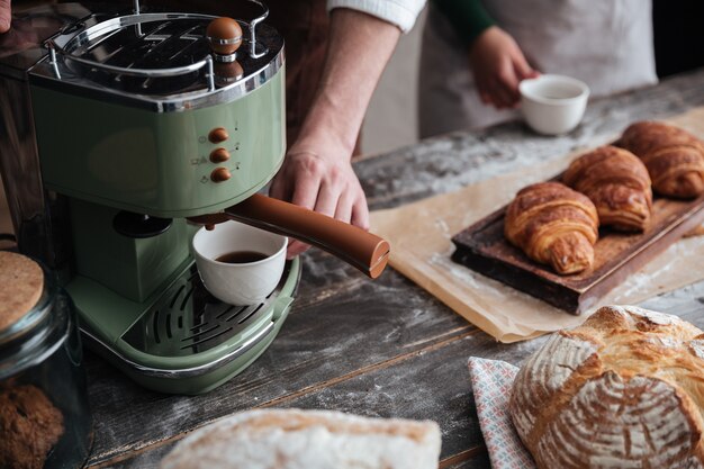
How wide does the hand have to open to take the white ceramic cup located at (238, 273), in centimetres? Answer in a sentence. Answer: The white ceramic cup located at (238, 273) measures 8.9 centimetres across.
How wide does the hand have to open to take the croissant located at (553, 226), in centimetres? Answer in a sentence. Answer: The croissant located at (553, 226) measures 8.9 centimetres across.
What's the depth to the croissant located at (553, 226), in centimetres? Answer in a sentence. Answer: The croissant located at (553, 226) has a depth from the camera of 133.1 centimetres.
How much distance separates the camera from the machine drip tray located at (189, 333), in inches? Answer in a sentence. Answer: The estimated depth of the machine drip tray located at (189, 333) from the camera is 45.4 inches.
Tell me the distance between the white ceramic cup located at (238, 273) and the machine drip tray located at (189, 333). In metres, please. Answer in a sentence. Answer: From the white ceramic cup located at (238, 273) to the machine drip tray located at (189, 333) it is 0.074 metres.
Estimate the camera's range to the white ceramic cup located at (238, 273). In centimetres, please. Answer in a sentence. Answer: Seen from the camera, the white ceramic cup located at (238, 273) lies at a depth of 115.0 centimetres.
